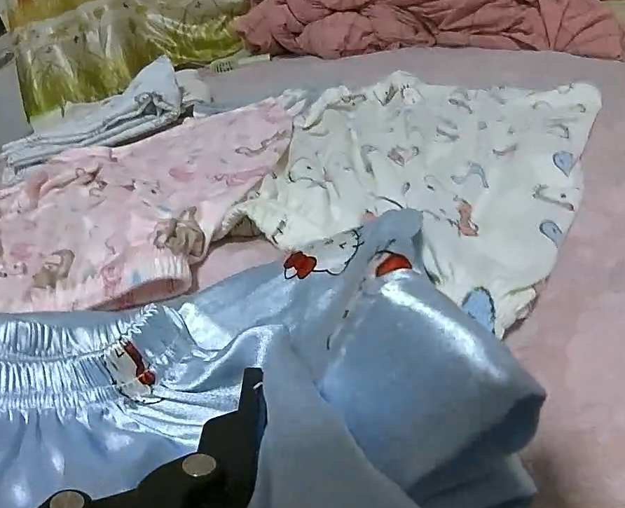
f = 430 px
What's the depth of pixel (67,63) in this frame?
1068 mm

Can you tell if pixel (27,72) is more than 2000 mm away from the camera? Return a boolean.
false

Need to know the nearer one: pixel (516,289) or pixel (563,187).
pixel (516,289)

Distance of pixel (581,324) from the lens?
129 mm

Compute the norm of the vector from pixel (516,289) to pixel (563,187).
100 mm

Range to pixel (52,31)?
1014 mm

